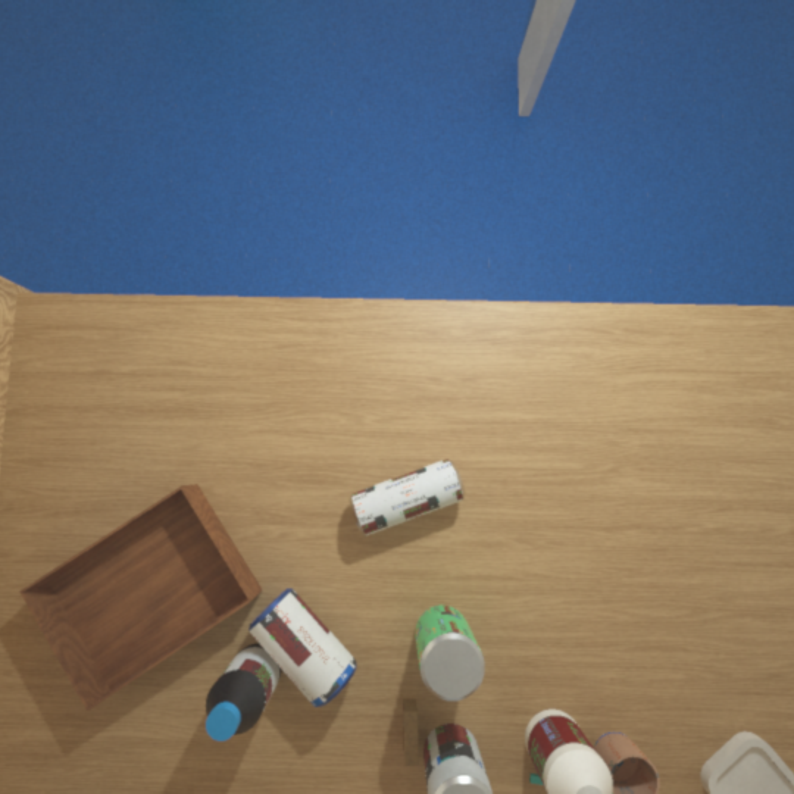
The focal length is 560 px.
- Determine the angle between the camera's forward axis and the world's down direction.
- ~7°
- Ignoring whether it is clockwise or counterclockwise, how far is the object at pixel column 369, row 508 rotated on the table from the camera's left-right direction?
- ~20°
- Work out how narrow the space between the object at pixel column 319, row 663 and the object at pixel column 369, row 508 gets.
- ~4.1 inches
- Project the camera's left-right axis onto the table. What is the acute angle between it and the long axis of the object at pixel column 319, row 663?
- ~47°
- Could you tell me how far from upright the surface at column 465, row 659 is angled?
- ~90°
